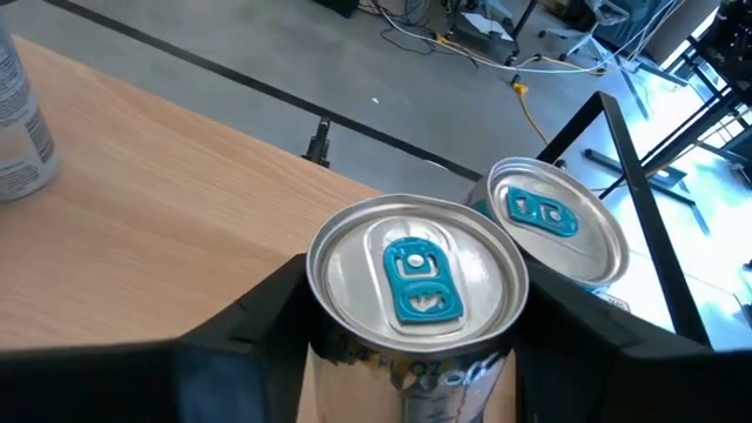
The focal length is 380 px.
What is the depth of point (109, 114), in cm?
26.2
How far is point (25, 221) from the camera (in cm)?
20.1
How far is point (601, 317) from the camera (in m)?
0.071
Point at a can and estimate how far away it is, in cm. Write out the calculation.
Location: (416, 269)
Endpoints: (320, 309), (522, 309)
Size in pixels = 522 - 320 = 202 px
Real size ≈ 4.4 cm
Distance = focal length × real size / size in pixels = 380 × 4.4 / 202 = 8.3 cm
